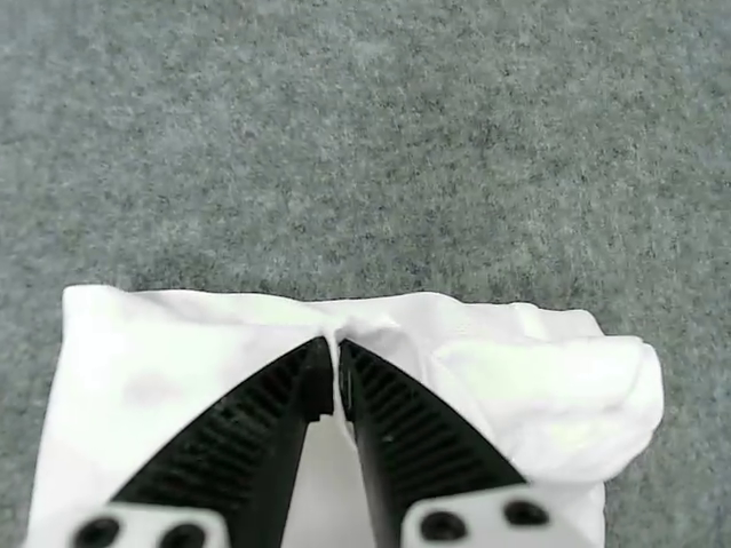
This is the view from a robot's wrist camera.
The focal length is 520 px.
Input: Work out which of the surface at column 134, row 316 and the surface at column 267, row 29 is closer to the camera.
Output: the surface at column 134, row 316
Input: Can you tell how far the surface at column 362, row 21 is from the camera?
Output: about 20.2 cm
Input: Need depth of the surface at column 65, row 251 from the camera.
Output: about 15.5 cm
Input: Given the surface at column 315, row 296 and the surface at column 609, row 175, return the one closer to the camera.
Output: the surface at column 315, row 296
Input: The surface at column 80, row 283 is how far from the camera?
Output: about 15.4 cm
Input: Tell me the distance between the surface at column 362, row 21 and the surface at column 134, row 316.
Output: about 14.0 cm
